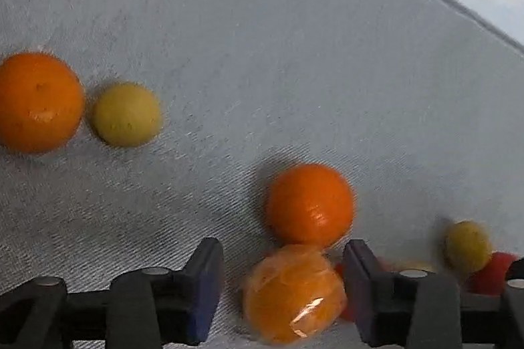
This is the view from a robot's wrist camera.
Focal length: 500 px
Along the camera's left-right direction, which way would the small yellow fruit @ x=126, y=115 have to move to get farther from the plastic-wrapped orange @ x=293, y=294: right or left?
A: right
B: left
B
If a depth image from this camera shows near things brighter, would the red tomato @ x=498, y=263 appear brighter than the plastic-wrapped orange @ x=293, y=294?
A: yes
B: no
B
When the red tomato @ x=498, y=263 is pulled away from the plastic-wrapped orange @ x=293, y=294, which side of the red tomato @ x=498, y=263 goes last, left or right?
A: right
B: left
B
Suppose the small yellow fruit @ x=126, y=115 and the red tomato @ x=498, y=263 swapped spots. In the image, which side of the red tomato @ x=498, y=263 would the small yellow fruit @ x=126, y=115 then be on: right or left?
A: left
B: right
B
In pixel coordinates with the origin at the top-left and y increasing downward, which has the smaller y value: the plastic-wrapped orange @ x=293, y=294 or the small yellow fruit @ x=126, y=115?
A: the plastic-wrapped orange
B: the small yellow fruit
B
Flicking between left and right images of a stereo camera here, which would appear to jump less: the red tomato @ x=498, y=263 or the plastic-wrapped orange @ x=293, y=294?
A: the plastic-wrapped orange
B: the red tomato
B
